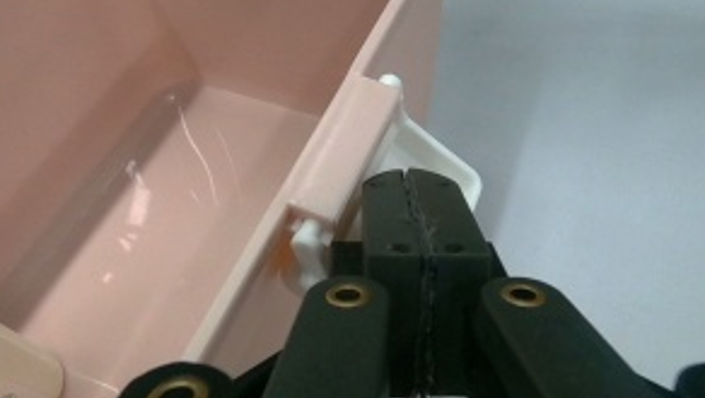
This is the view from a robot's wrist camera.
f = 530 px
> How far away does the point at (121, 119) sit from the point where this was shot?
26.6cm
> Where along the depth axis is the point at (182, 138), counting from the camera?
26.3cm
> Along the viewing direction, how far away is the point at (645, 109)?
26.0cm
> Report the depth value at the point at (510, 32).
29.6cm
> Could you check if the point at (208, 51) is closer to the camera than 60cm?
yes
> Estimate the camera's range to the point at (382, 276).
8.0cm
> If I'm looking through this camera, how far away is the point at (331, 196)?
7.9cm
